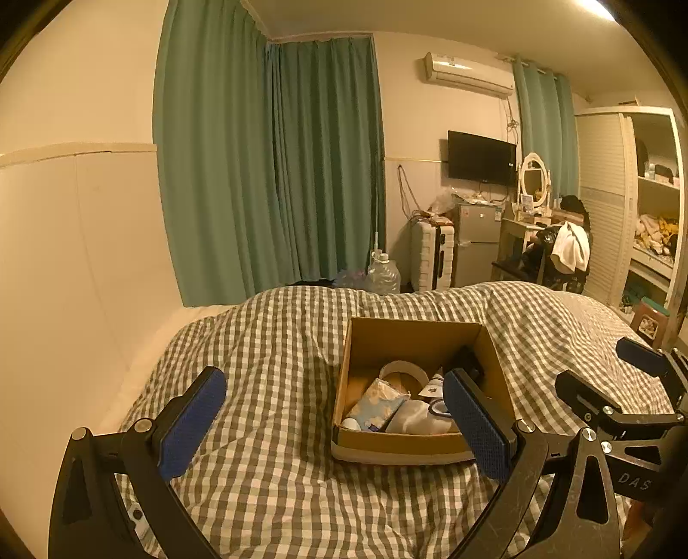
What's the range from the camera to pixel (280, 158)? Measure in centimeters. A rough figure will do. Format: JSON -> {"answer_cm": 205}
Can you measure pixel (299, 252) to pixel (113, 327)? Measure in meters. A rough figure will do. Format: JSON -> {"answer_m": 2.05}
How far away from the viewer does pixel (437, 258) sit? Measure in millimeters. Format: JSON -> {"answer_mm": 1925}
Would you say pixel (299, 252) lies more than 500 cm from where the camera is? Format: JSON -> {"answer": false}
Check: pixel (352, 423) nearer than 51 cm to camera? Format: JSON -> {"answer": true}
